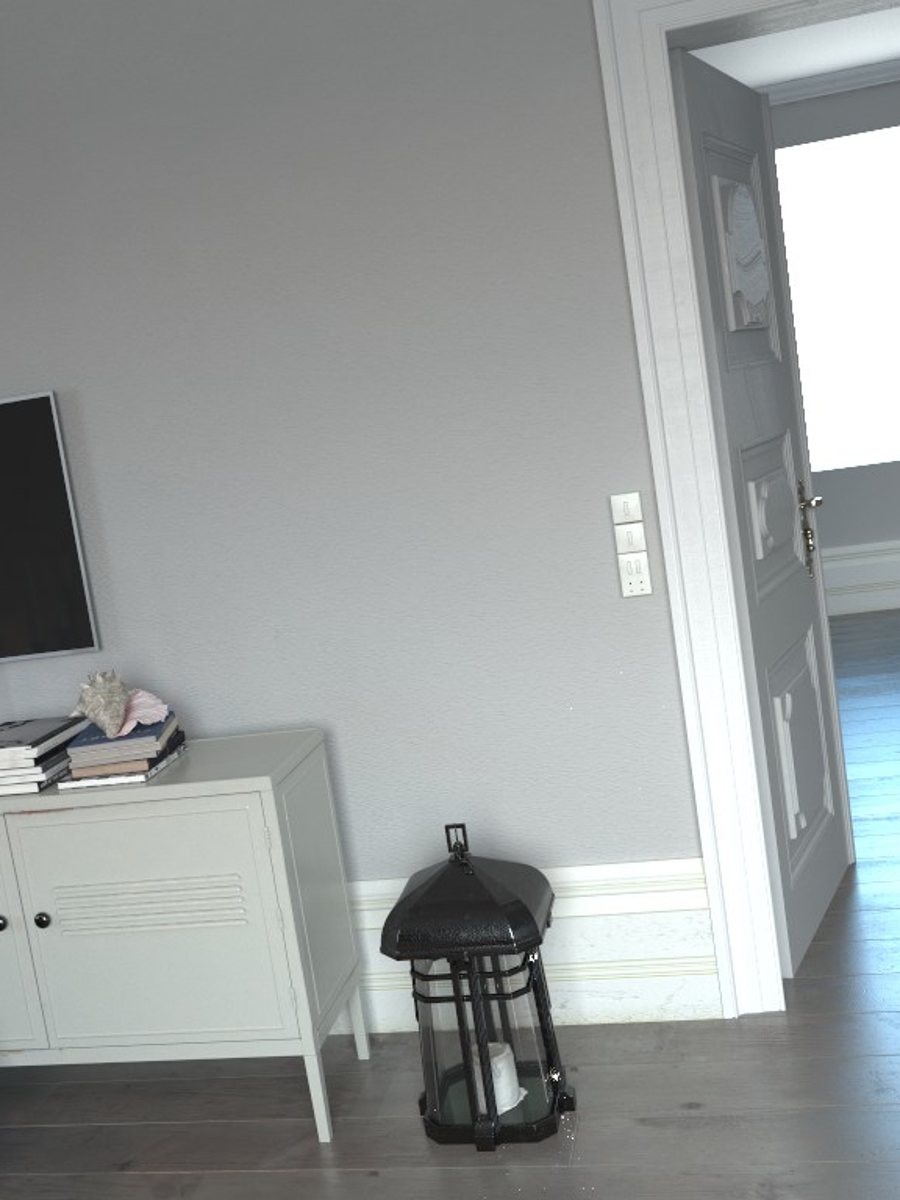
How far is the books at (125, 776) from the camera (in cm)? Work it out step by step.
Opposite edges: (58, 790), (188, 747)
True size ≈ 28.7 cm
Apparent size = sqrt((188 - 58)^2 + (790 - 747)^2) = 137 px
Focal length ≈ 1390 px
Distance from the camera = focal length * true size / apparent size = 1390 * 28.7 / 137 = 291.2 cm
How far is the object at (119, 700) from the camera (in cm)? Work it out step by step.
Opposite edges: (89, 676), (164, 719)
True size ≈ 18.3 cm
Apparent size = sqrt((164 - 89)^2 + (719 - 676)^2) = 86 px
Distance from the camera = focal length * true size / apparent size = 1390 * 18.3 / 86 = 295.8 cm
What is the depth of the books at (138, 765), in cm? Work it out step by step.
Opposite edges: (74, 780), (185, 737)
True size ≈ 25.2 cm
Apparent size = sqrt((185 - 74)^2 + (780 - 737)^2) = 119 px
Distance from the camera = focal length * true size / apparent size = 1390 * 25.2 / 119 = 294.4 cm
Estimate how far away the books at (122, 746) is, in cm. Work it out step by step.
Opposite edges: (69, 743), (178, 728)
True size ≈ 23.1 cm
Apparent size = sqrt((178 - 69)^2 + (743 - 728)^2) = 110 px
Distance from the camera = focal length * true size / apparent size = 1390 * 23.1 / 110 = 291.9 cm
